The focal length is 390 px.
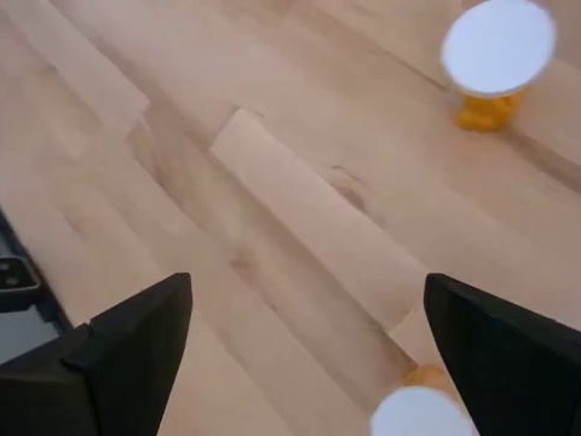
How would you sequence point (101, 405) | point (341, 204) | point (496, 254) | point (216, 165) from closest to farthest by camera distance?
1. point (101, 405)
2. point (496, 254)
3. point (341, 204)
4. point (216, 165)

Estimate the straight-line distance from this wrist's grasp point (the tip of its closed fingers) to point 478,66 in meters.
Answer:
0.139

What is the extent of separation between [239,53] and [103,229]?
19.0cm

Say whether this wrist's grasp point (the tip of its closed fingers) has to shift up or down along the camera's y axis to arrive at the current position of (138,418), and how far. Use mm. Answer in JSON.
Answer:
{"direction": "down", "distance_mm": 19}

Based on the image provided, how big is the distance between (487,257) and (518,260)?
1.6cm

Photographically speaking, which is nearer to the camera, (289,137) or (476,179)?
(476,179)

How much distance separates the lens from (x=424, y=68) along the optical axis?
0.256 m

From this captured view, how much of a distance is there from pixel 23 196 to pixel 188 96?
21.2 centimetres

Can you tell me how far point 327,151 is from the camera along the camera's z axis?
273 millimetres

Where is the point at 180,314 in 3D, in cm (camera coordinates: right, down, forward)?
(-2.7, 2.4, 9.5)

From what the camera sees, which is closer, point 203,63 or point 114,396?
point 114,396

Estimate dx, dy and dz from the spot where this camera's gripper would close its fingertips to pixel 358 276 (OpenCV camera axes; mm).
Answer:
(38, 19, 146)

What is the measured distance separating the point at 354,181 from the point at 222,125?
116 mm

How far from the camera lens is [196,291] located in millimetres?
298

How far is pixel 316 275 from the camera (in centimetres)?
26.5

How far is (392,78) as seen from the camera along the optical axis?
26.3cm

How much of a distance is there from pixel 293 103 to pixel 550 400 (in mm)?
252

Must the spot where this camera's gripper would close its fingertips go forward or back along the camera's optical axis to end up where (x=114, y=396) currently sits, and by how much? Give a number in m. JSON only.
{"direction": "back", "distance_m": 0.045}

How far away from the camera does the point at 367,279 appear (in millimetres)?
253

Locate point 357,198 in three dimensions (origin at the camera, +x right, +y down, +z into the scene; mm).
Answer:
(44, -13, 262)

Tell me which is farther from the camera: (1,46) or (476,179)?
(1,46)

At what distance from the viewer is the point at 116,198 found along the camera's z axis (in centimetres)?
34.0

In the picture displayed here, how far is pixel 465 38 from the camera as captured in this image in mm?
186

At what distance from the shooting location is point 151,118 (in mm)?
336

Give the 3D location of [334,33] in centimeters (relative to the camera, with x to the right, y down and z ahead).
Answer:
(3.1, -13.2, 28.3)

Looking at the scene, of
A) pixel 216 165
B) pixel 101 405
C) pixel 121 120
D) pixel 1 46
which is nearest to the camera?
pixel 101 405

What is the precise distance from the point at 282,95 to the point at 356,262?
0.134 m
